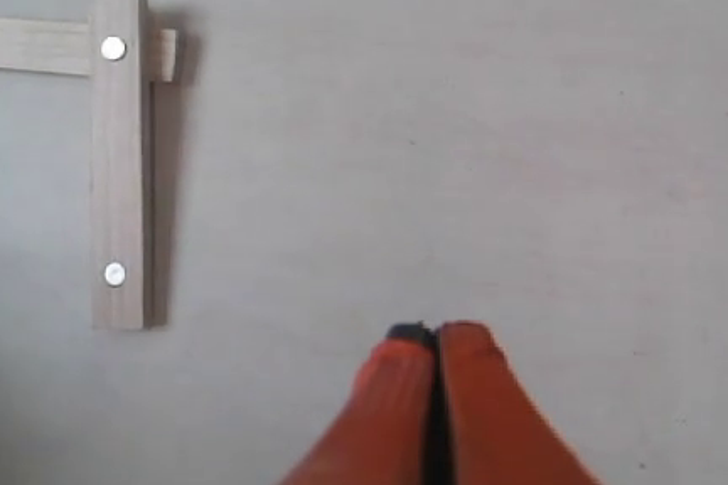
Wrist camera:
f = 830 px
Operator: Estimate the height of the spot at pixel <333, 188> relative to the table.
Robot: 0.000 m.
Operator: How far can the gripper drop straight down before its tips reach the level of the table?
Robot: 0.145 m.
